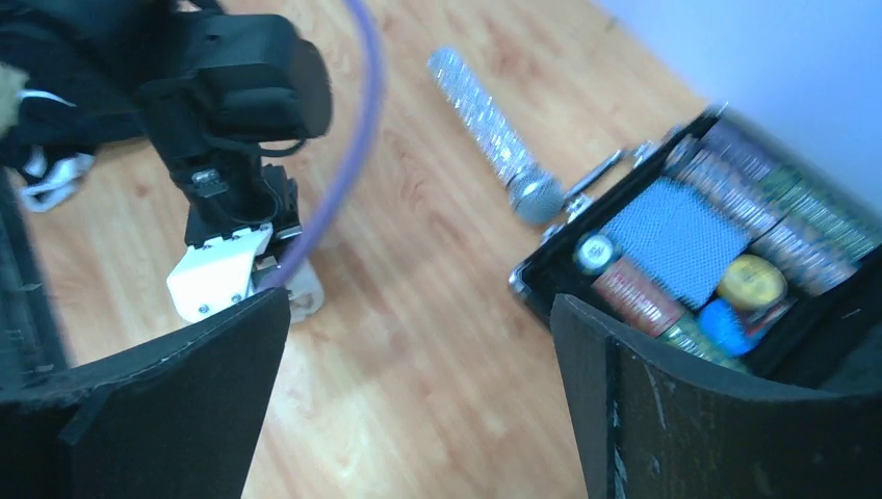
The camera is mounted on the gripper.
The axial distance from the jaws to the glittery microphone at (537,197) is two hundred twenty-one millimetres.
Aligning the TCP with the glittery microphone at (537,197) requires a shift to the right.
